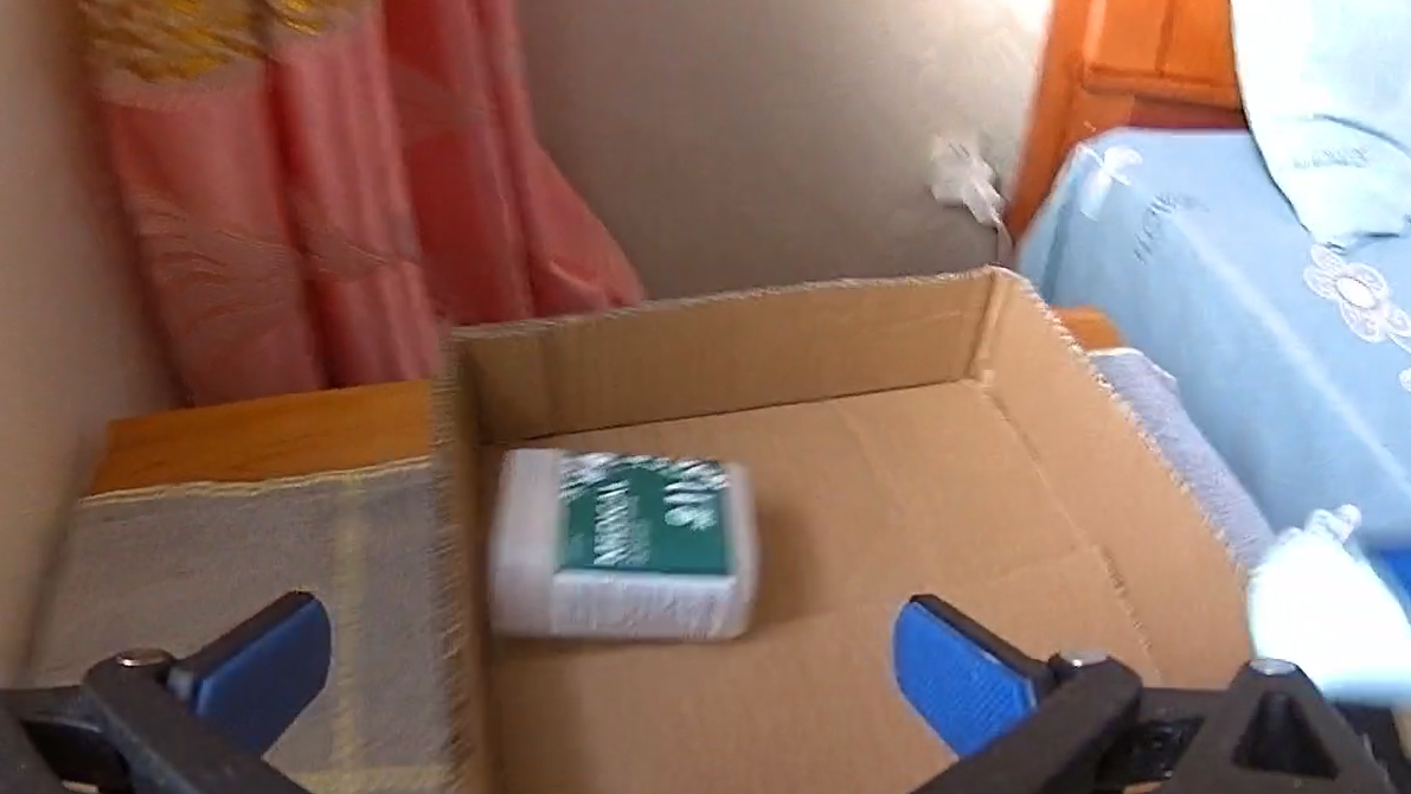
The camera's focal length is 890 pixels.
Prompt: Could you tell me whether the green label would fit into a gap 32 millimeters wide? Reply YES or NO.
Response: NO.

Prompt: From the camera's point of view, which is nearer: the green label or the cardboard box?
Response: The green label.

